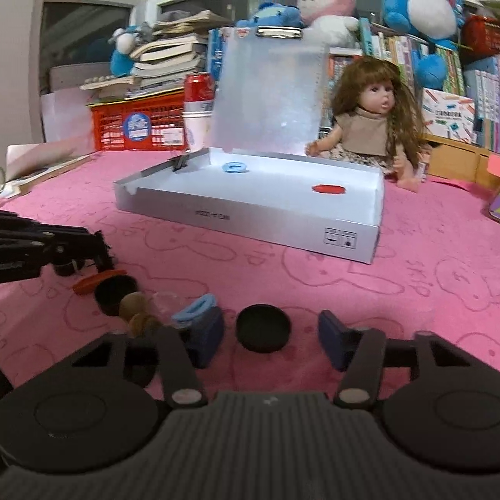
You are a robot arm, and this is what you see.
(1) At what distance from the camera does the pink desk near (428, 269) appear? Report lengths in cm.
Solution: Roughly 22.9 cm
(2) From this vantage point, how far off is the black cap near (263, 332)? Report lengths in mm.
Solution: Roughly 161 mm
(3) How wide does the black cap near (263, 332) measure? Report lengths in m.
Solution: Roughly 0.033 m
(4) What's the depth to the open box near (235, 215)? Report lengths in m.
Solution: Roughly 0.257 m
